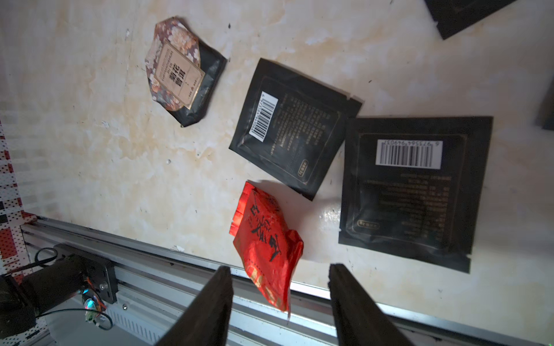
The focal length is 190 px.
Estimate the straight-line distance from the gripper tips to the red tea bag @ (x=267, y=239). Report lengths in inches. Measured at the fingertips, my distance to the red tea bag @ (x=267, y=239) is 1.8in.
